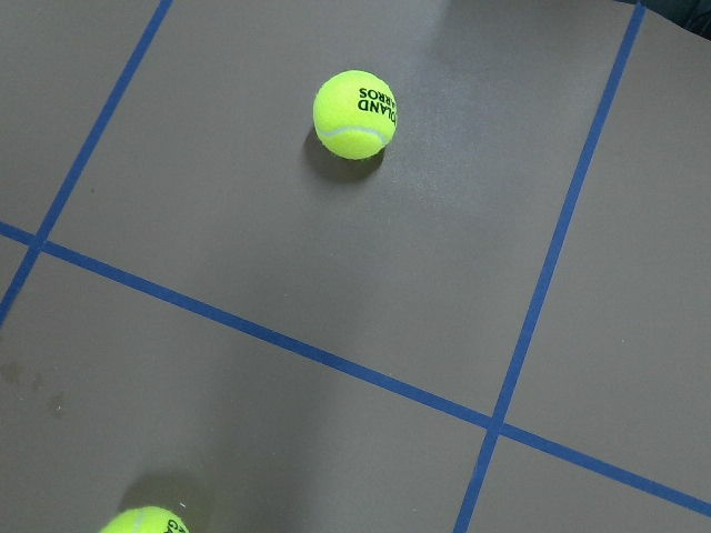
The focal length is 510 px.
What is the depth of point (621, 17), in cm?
47.4
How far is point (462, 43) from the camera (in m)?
0.465
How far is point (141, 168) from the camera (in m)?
0.435
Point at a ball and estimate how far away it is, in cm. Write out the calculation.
Pixel: (353, 104)
Endpoints: (355, 70), (355, 159)
Size in pixels = 159 − 70 = 89 px
Real size ≈ 6.7 cm
Depth = focal length × real size / size in pixels = 510 × 6.7 / 89 = 38.4 cm
